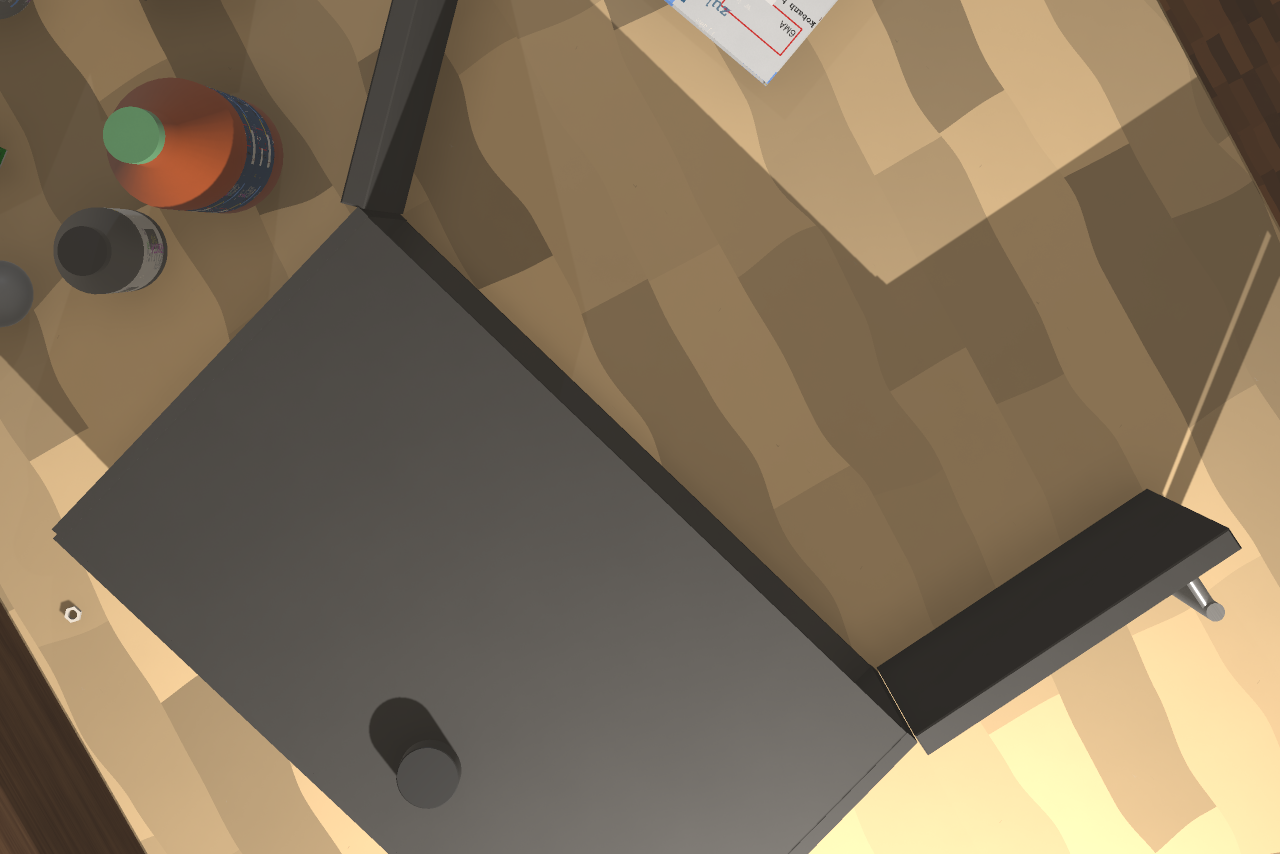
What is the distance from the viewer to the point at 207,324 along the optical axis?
5.349ft

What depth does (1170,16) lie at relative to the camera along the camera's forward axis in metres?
2.373

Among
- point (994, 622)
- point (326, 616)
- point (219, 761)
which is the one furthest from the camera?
point (219, 761)

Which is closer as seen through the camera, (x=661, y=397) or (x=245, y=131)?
(x=245, y=131)

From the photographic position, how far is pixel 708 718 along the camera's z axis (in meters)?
1.415

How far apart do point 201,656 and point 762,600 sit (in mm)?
320

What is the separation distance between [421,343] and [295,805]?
1.334ft

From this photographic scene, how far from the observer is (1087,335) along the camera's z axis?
5.351 ft

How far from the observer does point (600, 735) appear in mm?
1416

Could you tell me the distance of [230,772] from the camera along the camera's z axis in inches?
65.05

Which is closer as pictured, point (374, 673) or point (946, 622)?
point (374, 673)

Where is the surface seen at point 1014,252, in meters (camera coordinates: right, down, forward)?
(0.245, -0.114, 1.627)

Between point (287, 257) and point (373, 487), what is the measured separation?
0.277 metres

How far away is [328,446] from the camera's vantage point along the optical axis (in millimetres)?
1403

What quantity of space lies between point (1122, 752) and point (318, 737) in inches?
21.94

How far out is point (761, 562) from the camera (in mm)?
1634

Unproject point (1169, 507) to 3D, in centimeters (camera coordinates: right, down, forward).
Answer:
(32.9, 5.0, 154.5)
